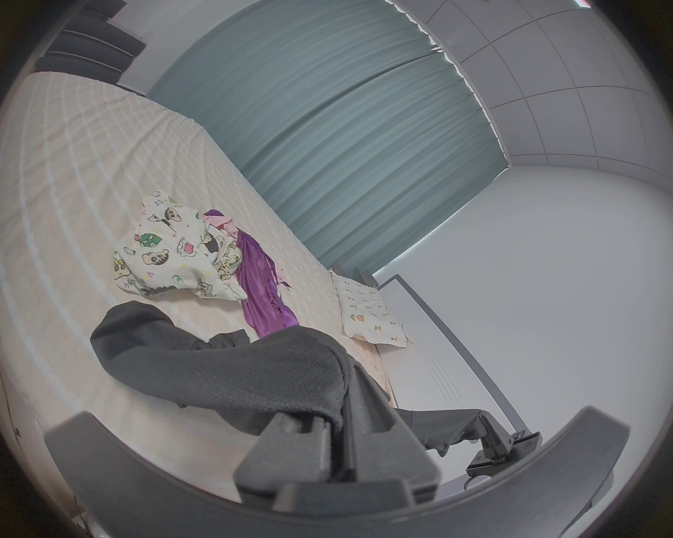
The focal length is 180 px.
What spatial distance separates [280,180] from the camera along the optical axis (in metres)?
1.480

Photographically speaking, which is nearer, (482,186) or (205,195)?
(205,195)

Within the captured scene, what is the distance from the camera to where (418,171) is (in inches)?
61.13

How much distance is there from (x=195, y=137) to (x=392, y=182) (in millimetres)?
1596

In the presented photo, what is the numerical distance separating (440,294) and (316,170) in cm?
140.5

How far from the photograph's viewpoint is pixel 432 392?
676 mm

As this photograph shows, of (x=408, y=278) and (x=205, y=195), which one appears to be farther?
(x=408, y=278)

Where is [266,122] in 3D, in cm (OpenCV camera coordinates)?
(-59.9, -127.8, 125.6)

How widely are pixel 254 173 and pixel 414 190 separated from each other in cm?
152.0

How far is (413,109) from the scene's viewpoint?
1305 mm

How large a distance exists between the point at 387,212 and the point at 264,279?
1.501 meters

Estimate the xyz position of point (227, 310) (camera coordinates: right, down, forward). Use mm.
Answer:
(-251, 95, 378)

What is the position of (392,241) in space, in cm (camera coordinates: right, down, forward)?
(58.5, -28.3, 183.1)

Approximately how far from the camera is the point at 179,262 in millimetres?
253

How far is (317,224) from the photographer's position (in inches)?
66.08

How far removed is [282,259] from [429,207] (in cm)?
161.4

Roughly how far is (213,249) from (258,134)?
60.34 inches

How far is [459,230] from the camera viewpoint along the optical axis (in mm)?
1465

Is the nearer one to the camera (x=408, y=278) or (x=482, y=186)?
(x=408, y=278)

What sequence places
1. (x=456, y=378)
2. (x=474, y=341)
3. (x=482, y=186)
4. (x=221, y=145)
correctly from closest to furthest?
(x=456, y=378)
(x=474, y=341)
(x=221, y=145)
(x=482, y=186)

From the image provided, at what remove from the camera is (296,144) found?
4.501 ft

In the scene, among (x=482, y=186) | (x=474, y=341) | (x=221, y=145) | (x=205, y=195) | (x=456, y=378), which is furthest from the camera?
(x=482, y=186)

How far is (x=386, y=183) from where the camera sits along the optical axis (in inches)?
62.20
